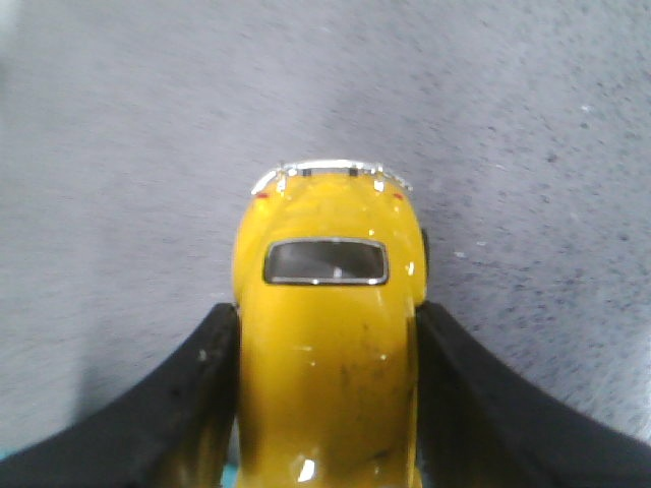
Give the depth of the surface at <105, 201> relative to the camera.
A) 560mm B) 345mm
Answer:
B
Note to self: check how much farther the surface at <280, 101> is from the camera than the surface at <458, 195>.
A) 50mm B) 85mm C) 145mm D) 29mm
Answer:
A
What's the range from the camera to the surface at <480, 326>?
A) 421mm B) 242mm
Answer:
B
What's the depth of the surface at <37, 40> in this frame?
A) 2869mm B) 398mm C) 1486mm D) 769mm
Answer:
B
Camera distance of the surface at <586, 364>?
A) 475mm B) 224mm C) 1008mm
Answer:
B
